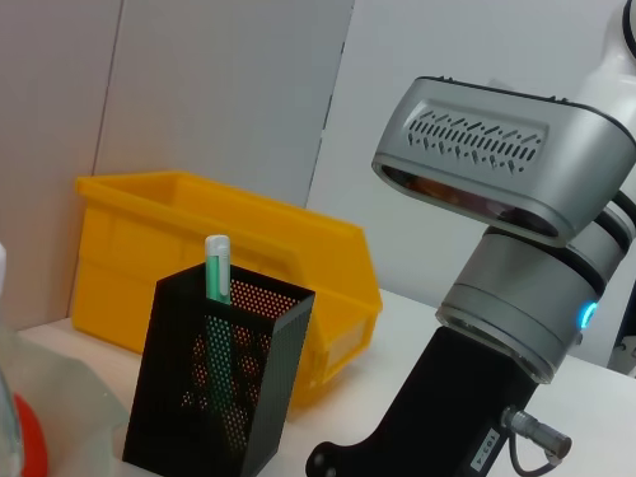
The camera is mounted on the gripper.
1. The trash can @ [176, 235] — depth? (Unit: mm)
Approximately 561 mm
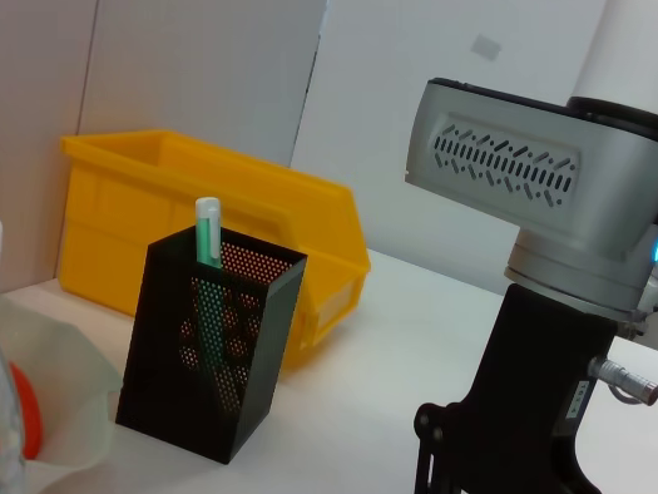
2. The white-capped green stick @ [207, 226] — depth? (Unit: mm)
Approximately 456 mm
